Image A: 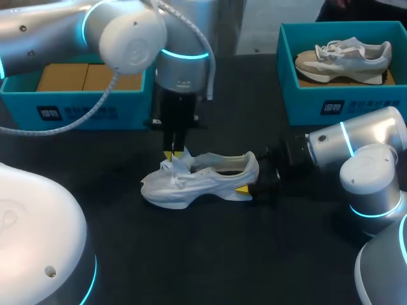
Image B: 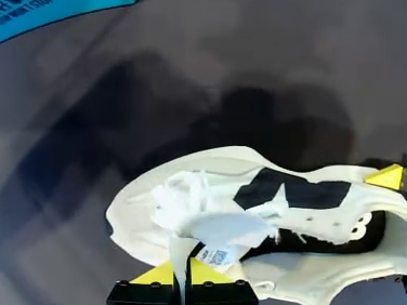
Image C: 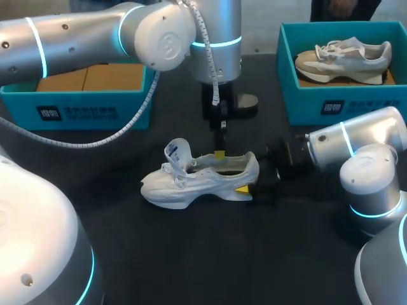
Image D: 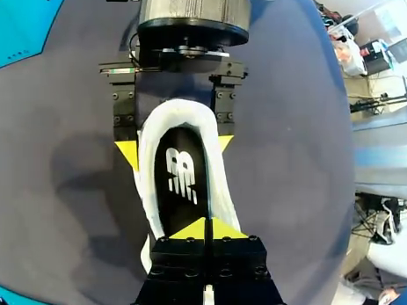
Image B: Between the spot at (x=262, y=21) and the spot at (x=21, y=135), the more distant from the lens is the spot at (x=21, y=135).
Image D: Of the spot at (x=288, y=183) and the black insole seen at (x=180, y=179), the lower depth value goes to the black insole seen at (x=180, y=179).
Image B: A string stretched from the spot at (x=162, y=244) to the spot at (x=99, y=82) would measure 17.5cm.
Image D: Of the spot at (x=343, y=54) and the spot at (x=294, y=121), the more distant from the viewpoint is the spot at (x=343, y=54).
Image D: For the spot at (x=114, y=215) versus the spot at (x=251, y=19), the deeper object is the spot at (x=251, y=19).
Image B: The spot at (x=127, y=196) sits 17.9cm from the camera.
